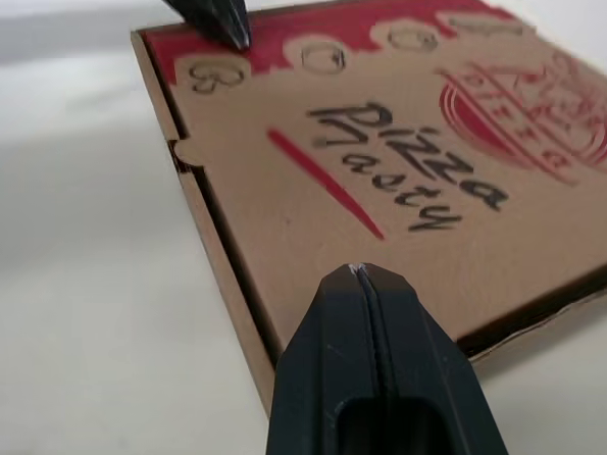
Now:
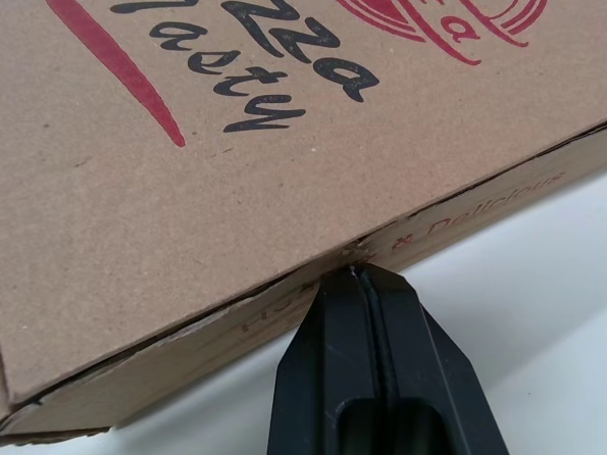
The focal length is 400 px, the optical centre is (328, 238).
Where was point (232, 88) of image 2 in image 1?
moved
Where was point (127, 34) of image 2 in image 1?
moved
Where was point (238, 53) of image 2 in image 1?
moved
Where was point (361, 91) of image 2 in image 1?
moved
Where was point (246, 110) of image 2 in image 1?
moved
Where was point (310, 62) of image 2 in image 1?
moved
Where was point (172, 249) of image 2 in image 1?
out of view
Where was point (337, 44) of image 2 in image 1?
moved
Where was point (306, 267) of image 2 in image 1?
moved
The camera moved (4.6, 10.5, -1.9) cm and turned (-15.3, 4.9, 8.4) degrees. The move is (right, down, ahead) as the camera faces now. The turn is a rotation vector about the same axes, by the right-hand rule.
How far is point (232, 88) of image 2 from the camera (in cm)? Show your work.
In image 1: it moved, so can't triangulate
Depth by eye ≈ 8.8 cm
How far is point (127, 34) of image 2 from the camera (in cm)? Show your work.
In image 1: it moved, so can't triangulate
Depth by eye ≈ 9.2 cm
